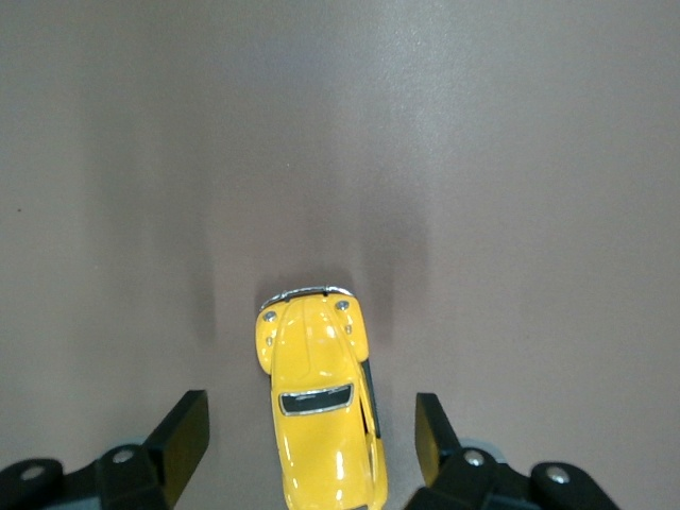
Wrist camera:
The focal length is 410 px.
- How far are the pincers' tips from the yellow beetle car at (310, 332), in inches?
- Roughly 1.2 in.
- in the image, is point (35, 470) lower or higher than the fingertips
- Lower.
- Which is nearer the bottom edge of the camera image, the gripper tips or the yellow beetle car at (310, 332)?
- The gripper tips.
